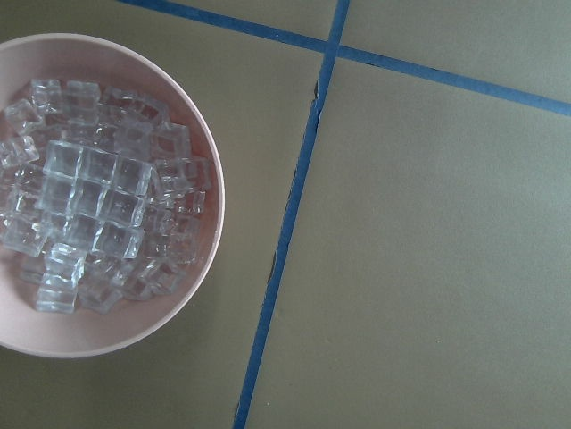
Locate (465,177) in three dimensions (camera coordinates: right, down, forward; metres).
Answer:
(0.153, -0.031, 0.352)

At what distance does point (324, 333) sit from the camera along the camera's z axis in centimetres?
35.6

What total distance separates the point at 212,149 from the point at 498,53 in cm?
26.0

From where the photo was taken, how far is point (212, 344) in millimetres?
355

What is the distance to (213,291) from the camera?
353 millimetres

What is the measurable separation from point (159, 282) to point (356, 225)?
0.546 ft

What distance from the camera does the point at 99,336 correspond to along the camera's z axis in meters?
0.28

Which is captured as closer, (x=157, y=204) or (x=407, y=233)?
(x=157, y=204)

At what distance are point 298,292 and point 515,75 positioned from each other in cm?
26.1

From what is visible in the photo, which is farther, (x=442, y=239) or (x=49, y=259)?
(x=442, y=239)

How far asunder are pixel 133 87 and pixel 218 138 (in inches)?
3.07

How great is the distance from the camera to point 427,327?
0.36m

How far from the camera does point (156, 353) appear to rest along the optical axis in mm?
355

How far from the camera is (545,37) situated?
34.8 cm

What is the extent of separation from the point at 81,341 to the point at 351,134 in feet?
0.84

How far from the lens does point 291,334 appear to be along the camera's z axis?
0.36m

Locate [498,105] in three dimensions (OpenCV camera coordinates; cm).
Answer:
(18.0, -9.2, 35.0)

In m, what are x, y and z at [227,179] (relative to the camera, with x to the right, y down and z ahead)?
(-0.050, -0.029, 0.349)

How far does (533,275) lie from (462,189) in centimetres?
9.9

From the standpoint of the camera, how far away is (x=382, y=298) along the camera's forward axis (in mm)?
356

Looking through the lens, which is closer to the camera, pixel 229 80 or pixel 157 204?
pixel 157 204
